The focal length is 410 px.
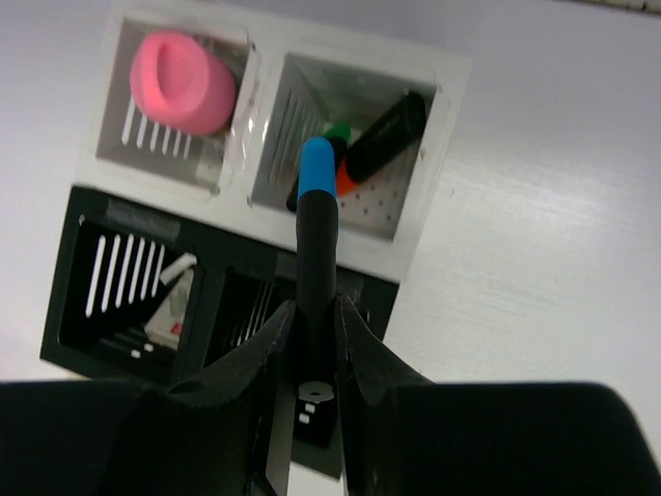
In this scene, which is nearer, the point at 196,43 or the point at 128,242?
the point at 196,43

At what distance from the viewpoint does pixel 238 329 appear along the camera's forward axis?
0.805 ft

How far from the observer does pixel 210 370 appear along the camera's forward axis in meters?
0.083

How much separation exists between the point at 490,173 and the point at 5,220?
1.461ft

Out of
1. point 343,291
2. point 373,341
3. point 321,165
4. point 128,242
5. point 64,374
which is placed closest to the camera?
point 373,341

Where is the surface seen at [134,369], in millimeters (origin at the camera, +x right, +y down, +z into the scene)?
(-111, 69, 230)

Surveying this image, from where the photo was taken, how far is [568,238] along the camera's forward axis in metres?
0.292

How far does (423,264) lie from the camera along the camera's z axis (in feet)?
1.033

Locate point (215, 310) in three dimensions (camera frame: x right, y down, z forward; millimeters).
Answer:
(-60, 33, 213)

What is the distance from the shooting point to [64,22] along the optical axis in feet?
1.199

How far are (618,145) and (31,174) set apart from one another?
1.622 feet

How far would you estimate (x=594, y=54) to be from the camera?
28.0 centimetres

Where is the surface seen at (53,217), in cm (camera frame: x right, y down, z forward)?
(-26.2, -2.9, 38.4)

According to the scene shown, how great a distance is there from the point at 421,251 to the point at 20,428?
298 mm

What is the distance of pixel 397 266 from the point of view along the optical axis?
0.626ft

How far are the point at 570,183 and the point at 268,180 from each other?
21.6 cm

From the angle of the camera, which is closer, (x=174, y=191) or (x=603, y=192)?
(x=174, y=191)

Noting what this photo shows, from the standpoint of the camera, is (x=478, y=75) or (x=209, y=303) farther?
(x=478, y=75)

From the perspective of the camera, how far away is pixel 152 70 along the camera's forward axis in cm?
17.8

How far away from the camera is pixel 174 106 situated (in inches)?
7.27

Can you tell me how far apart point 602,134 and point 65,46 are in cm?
44.8

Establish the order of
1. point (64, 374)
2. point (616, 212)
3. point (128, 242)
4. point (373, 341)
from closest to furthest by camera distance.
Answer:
point (373, 341)
point (128, 242)
point (616, 212)
point (64, 374)

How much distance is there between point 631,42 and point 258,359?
331 millimetres
